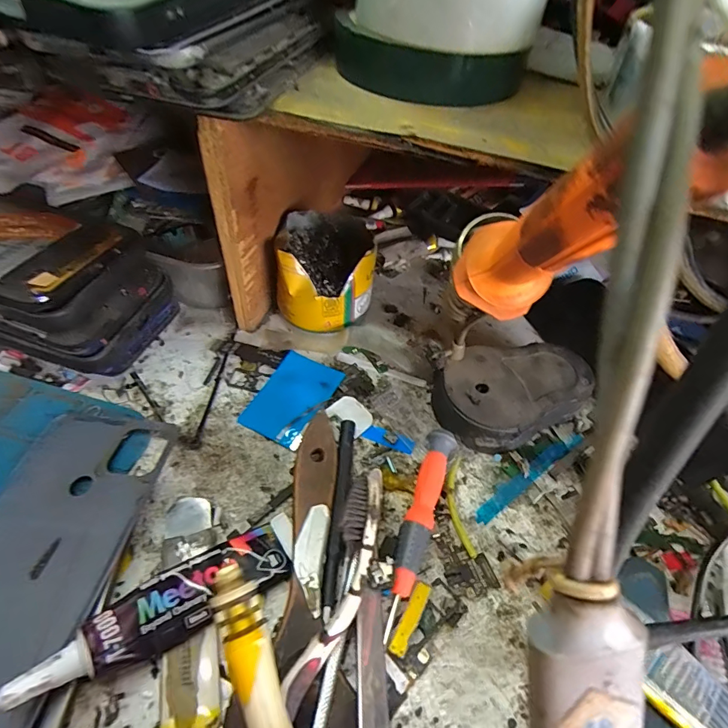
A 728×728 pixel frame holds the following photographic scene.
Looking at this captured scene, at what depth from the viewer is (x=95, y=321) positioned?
22.9 centimetres

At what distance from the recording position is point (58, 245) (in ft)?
0.770

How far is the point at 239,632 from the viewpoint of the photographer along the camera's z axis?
118mm

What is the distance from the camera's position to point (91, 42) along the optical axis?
14.3 cm

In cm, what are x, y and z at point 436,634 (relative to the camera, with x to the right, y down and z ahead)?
(3.1, 11.4, 18.0)

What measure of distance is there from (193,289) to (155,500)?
0.146 metres

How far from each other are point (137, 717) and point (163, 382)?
16.2 centimetres

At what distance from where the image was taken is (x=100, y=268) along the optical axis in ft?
0.773

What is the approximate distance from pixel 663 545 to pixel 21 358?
373 millimetres

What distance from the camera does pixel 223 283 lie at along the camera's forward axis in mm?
284

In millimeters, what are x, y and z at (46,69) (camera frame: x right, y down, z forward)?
(-124, -115, 167)

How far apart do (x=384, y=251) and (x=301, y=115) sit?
0.177m

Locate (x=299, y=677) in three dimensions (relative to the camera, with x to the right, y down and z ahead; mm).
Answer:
(-22, 108, 147)

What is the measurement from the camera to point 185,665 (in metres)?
0.164

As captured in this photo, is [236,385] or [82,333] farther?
[236,385]

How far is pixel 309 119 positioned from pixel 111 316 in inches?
5.93

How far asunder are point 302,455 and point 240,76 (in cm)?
16.3

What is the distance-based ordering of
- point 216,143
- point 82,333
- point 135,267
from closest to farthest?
point 216,143 < point 82,333 < point 135,267

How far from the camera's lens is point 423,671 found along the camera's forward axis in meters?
0.172

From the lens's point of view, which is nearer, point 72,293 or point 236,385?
point 72,293

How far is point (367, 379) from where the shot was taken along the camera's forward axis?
266 mm

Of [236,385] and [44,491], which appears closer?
[44,491]

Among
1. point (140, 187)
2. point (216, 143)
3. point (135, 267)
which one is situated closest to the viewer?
point (216, 143)
